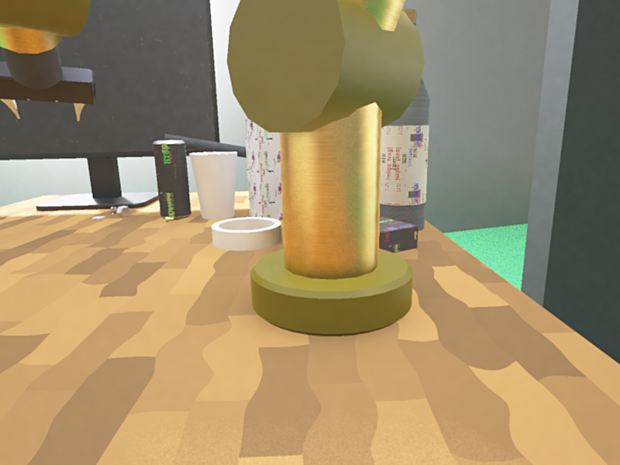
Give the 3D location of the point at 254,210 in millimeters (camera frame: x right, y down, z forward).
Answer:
(-95, -38, 722)

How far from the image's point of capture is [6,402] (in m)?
0.239

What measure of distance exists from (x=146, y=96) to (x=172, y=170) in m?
0.268

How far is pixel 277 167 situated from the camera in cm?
69.1

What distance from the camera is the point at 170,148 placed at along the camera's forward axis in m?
0.704

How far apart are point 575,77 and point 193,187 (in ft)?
7.352

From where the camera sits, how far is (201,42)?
861 millimetres

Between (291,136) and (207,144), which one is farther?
(207,144)

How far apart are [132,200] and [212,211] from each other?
0.269 metres

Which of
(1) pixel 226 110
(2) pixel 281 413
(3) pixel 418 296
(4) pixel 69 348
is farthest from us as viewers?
(1) pixel 226 110

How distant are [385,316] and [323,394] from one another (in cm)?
9.1

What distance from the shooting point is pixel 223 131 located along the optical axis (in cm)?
282.7

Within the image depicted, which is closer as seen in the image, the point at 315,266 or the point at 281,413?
the point at 281,413

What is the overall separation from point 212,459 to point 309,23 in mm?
248

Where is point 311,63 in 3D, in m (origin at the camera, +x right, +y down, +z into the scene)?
(0.001, -0.107, 0.266)

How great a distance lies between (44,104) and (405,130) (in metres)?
0.751

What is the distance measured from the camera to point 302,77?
0.273 m

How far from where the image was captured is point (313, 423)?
0.710 ft

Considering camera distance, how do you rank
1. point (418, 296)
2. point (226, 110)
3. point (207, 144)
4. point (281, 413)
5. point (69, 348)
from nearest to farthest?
point (281, 413)
point (69, 348)
point (418, 296)
point (207, 144)
point (226, 110)

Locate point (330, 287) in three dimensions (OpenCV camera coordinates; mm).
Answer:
(15, 40, 306)

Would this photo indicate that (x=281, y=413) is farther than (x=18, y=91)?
No

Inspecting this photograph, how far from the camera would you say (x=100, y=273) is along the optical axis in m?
0.456

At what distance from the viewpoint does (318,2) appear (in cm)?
25.5
